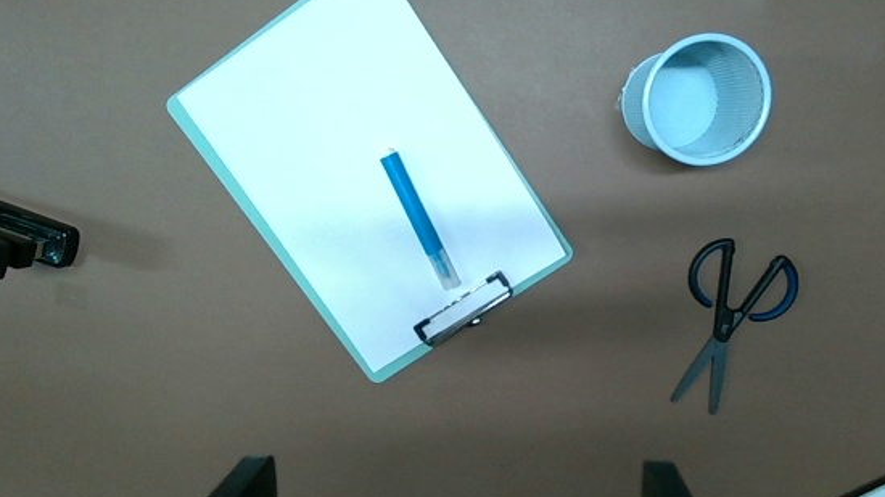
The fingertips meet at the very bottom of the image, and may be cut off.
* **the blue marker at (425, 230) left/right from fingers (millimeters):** left 55
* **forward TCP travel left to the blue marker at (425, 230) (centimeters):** 38.0
